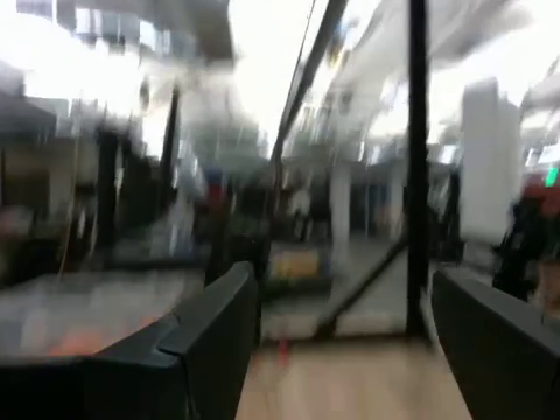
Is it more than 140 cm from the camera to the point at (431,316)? no
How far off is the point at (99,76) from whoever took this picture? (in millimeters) It's 3596 mm away.
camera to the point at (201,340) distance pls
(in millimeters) Around 65 mm.
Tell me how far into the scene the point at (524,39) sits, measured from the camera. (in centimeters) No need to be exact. Depth: 312 cm.
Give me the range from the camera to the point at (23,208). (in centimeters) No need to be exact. I'd estimate 396 cm.
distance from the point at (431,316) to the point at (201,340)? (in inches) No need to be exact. Around 31 in.
